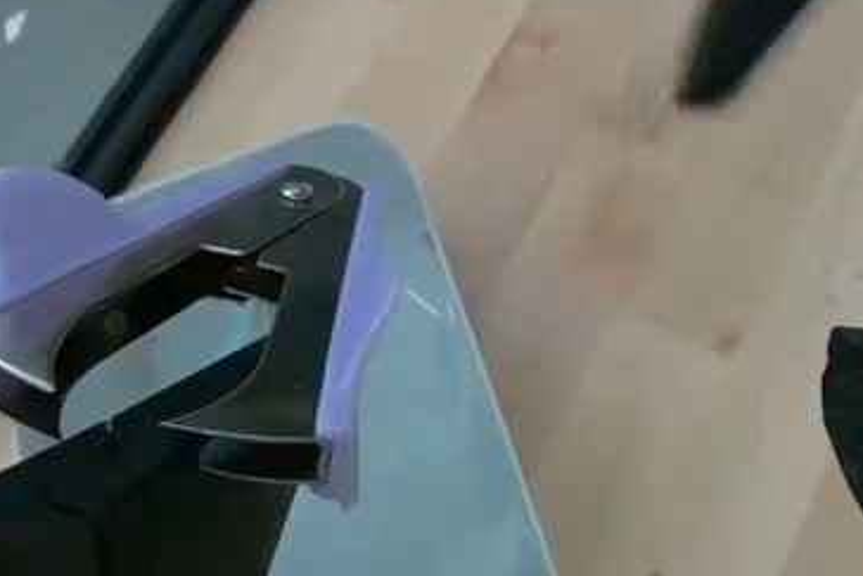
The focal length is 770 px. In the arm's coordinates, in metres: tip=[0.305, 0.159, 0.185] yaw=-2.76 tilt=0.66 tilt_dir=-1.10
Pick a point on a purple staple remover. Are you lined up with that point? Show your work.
Purple staple remover: at (271, 235)
Spot straight below the gripper: (552, 418)
Gap right in the picture: about -0.040 m
Gap up in the picture: about 0.015 m
Picture right, in the arm's axes = (cos(yaw), sin(yaw)) = (cos(-2.76), sin(-2.76)) = (-0.928, -0.372)
Picture up, in the arm's axes = (-sin(yaw), cos(yaw)) = (0.372, -0.928)
Move = gap right * picture right + gap up * picture up = -0.040 * (-0.928, -0.372) + 0.015 * (0.372, -0.928) = (0.043, 0.001) m
New position = tip + move = (0.305, 0.159) + (0.043, 0.001) = (0.348, 0.160) m
Distance to move = sqrt(0.043^2 + 0.001^2) = 0.043 m
Lined up (within 0.02 m)? 0.043 >= 0.02, so no
